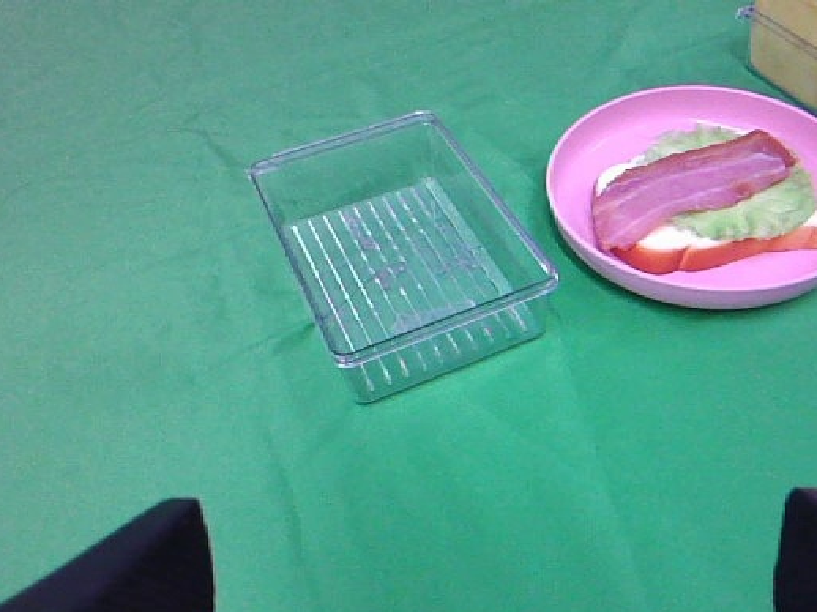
Q: Would the plate at x=623, y=126 get closer to the centre if the camera's view shifted left?
A: no
Q: Which side edge of the image is the plate at x=623, y=126 close to, right or left?
A: right
